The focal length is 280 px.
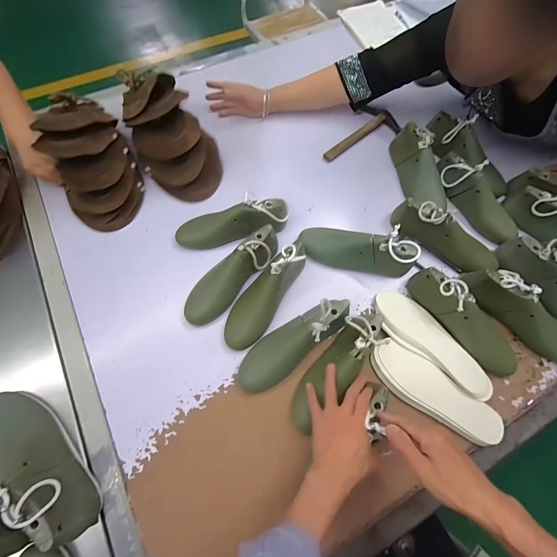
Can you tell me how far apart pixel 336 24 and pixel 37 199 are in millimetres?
1009

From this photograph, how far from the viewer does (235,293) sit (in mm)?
552

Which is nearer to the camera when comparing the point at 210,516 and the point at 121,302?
the point at 210,516

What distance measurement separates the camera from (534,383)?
51.7cm

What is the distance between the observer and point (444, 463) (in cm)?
32.4

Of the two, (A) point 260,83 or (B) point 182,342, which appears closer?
(B) point 182,342

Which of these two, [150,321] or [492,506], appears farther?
[150,321]

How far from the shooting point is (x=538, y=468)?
117.8 centimetres

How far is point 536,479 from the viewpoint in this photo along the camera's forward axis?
1.165 m

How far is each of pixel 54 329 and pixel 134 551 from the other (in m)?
0.398

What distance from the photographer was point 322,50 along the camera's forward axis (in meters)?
0.874

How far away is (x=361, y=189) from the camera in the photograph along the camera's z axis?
67.2 cm

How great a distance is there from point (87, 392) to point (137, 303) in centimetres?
17.8

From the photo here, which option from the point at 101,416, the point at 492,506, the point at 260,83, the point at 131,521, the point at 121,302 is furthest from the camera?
the point at 260,83

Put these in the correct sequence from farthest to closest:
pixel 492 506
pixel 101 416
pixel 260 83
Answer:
pixel 260 83 → pixel 101 416 → pixel 492 506

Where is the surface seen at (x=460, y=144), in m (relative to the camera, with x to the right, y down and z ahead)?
(0.433, -0.320, 0.659)

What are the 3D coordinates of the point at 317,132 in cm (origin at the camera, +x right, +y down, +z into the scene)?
(10.0, -38.3, 72.1)

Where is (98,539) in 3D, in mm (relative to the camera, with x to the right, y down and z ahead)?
(-279, 404, 427)

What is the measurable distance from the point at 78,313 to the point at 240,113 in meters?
0.615

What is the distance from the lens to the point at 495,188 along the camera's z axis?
2.088 feet

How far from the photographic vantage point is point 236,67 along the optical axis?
2.692 feet

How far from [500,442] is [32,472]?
2.420 feet

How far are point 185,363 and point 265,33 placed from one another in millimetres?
1642
